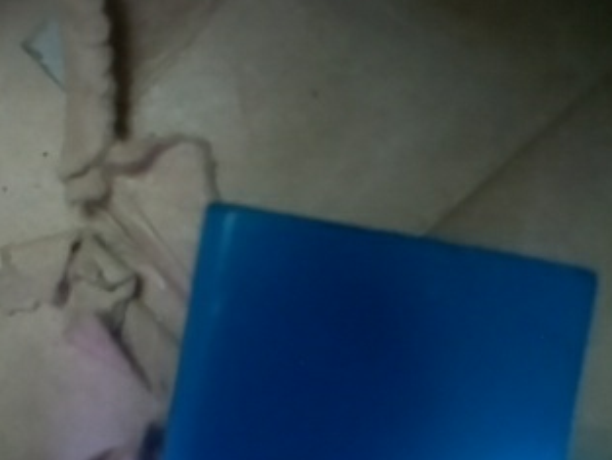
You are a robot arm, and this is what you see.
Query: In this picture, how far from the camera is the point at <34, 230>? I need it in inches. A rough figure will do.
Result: 2 inches
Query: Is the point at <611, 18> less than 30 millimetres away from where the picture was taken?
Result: No
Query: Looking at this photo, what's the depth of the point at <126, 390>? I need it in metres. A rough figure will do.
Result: 0.06 metres
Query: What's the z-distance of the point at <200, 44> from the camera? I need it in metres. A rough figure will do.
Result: 0.06 metres
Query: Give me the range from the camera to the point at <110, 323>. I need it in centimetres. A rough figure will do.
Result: 6 centimetres
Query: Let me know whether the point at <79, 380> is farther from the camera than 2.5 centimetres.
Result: Yes
